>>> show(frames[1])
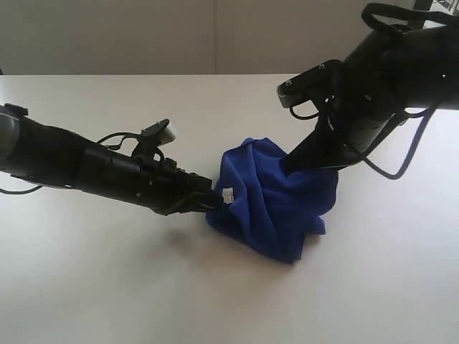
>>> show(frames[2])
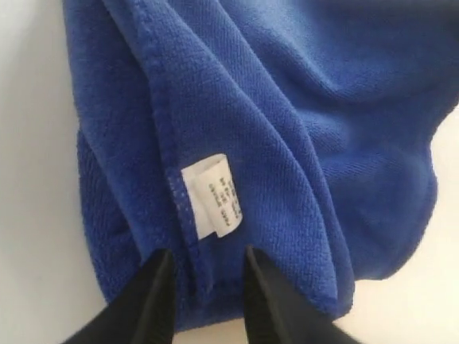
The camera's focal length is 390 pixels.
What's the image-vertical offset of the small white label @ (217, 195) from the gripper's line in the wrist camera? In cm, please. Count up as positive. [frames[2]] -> 1.8
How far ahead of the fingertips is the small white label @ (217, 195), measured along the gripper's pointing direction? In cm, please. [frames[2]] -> 2.1
